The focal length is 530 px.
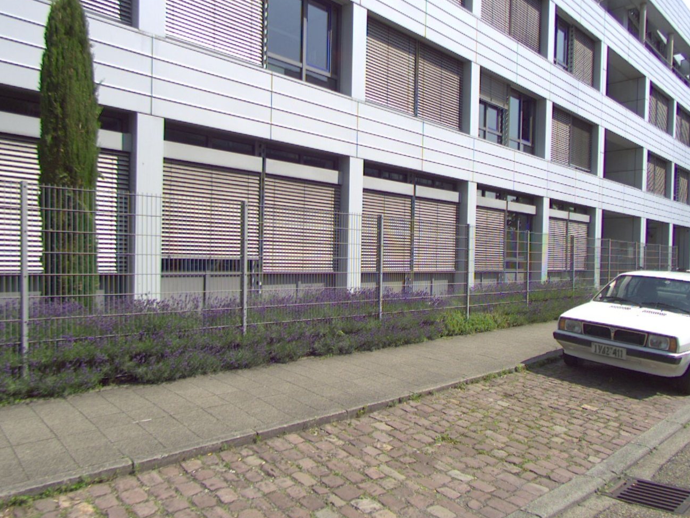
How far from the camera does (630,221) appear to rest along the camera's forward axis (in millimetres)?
26442

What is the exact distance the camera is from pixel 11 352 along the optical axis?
4593 millimetres

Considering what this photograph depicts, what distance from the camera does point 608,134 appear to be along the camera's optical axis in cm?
2701

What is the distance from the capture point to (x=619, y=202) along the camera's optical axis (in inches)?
924

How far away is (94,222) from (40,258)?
79cm

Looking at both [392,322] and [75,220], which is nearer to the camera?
[75,220]

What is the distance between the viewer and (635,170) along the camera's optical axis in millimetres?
26354

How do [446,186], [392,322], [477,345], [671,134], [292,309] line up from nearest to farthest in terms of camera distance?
1. [292,309]
2. [392,322]
3. [477,345]
4. [446,186]
5. [671,134]

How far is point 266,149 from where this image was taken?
38.4 feet

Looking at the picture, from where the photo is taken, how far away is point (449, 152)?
46.8 feet

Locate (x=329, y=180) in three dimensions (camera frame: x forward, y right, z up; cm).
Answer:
(1139, -35, 162)

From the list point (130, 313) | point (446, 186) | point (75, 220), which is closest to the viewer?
point (130, 313)

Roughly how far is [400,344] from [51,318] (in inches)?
189

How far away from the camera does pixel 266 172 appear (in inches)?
402

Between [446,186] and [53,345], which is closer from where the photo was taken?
[53,345]

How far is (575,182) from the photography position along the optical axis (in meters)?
20.0

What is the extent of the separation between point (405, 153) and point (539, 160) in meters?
7.13

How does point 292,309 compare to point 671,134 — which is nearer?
point 292,309

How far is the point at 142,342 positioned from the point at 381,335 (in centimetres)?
349

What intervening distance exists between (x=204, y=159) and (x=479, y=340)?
5.52 meters

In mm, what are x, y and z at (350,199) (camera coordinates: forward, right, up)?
(11591, 99, 1237)

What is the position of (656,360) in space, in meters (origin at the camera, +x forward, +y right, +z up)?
(6.56, 3.72, -1.17)

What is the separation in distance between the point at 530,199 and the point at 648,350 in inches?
509
